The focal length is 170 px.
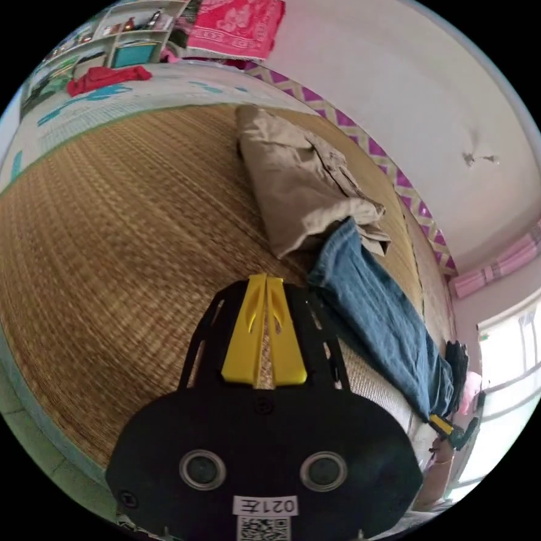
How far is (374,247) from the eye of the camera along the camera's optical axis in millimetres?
461

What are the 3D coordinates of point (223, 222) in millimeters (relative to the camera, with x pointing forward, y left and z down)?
(276, 78, -80)

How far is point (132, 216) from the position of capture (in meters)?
0.201

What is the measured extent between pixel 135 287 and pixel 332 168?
0.560 meters

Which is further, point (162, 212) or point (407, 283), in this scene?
point (407, 283)

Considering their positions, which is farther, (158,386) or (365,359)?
(365,359)

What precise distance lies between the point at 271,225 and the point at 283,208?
0.106ft

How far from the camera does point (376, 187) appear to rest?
99.6 centimetres

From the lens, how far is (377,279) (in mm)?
407

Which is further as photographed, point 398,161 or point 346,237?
point 398,161

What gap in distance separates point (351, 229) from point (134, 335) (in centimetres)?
39.7

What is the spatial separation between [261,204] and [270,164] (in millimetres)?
90

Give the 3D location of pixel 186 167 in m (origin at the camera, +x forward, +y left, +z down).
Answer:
(0.285, 0.168, -0.206)

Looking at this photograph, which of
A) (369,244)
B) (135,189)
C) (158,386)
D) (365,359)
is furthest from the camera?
(369,244)

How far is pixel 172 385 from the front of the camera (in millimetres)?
149

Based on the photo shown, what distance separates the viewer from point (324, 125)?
49.90 inches

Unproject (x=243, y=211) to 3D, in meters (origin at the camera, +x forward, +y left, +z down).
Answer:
(0.304, 0.050, -0.108)

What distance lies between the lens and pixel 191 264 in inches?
8.77

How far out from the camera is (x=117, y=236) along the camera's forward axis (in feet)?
0.590

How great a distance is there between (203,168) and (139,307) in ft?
0.953

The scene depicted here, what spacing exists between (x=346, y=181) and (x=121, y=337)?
0.633 metres

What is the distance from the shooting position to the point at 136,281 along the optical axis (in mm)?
176

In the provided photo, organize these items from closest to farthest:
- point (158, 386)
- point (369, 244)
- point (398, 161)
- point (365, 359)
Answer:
point (158, 386) < point (365, 359) < point (369, 244) < point (398, 161)
